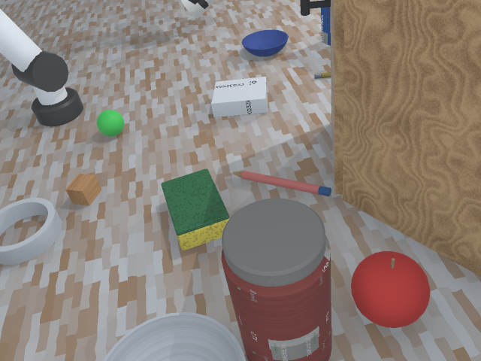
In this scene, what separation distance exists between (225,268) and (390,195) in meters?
0.234

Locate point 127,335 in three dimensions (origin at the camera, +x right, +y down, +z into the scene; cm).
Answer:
(-10.0, 13.8, 39.2)

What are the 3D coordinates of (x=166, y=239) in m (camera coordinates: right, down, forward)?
(-0.088, 0.070, 0.528)

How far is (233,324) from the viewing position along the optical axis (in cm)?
42.8

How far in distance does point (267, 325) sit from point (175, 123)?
1.546ft

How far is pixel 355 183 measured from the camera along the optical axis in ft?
1.643

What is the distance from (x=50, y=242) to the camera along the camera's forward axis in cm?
54.6

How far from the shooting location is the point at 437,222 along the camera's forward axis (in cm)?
43.6

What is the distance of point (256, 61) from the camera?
0.856 meters

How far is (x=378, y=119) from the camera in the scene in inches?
16.74

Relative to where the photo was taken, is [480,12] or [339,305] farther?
[339,305]

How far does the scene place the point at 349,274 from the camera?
453 millimetres

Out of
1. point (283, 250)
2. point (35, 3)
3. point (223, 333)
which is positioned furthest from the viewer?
point (35, 3)

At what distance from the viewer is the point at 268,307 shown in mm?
299

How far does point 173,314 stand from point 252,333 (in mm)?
98

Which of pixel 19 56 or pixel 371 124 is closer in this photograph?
pixel 371 124

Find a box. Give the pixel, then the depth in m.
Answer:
(240, 97), 0.705 m

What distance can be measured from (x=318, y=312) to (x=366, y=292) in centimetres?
7.9
